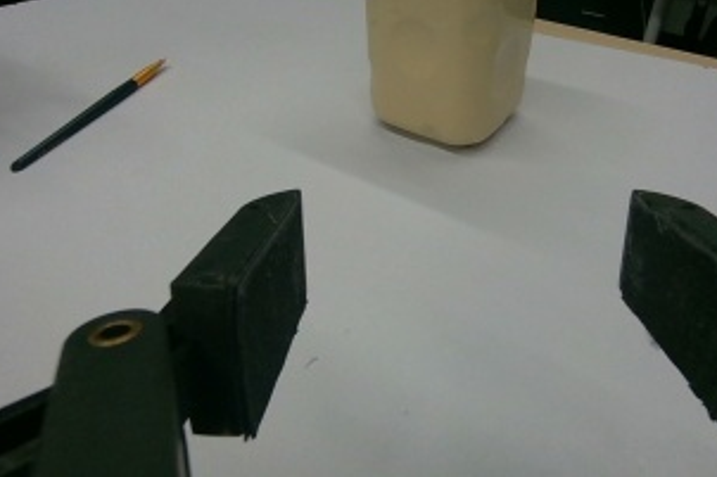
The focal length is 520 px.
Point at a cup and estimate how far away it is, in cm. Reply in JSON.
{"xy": [452, 24], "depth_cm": 26.7}
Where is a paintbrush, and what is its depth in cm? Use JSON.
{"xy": [84, 117], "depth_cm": 33.8}
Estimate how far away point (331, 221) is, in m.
0.26
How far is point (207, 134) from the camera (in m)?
0.33
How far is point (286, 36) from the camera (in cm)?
46.5
